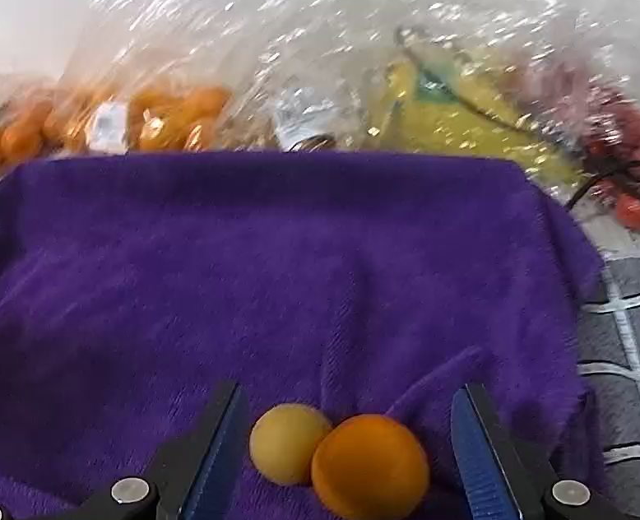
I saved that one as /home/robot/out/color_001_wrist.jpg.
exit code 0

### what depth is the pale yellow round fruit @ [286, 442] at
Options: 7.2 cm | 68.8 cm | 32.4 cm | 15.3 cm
15.3 cm

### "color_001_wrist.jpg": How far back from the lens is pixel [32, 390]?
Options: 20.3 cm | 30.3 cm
20.3 cm

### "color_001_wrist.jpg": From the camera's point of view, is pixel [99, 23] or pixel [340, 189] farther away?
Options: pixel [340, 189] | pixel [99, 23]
pixel [99, 23]

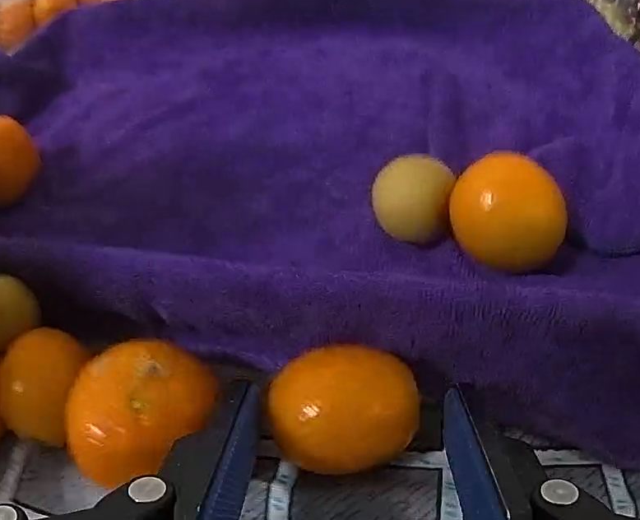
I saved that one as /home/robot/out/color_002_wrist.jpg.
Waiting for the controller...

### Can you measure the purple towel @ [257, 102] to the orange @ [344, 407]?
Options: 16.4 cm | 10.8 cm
16.4 cm

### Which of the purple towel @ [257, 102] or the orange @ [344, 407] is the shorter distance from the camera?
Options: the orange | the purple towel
the orange

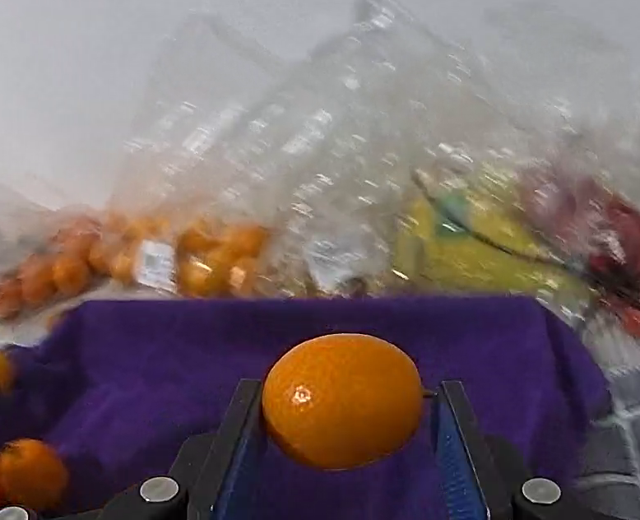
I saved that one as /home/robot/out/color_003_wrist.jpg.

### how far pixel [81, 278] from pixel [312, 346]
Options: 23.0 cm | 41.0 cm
41.0 cm

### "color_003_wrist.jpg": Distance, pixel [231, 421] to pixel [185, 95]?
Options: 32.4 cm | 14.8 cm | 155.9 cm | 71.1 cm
32.4 cm

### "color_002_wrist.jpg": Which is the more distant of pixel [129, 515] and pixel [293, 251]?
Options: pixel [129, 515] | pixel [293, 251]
pixel [293, 251]

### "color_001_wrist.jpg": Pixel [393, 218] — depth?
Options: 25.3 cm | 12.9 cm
25.3 cm

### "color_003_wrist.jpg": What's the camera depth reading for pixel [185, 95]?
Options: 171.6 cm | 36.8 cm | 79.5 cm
36.8 cm

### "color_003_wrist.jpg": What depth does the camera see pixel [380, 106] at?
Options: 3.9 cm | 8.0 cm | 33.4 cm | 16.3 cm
33.4 cm

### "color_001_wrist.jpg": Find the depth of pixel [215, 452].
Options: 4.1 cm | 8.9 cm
8.9 cm

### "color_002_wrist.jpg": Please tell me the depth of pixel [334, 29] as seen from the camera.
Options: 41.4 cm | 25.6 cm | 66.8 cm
25.6 cm

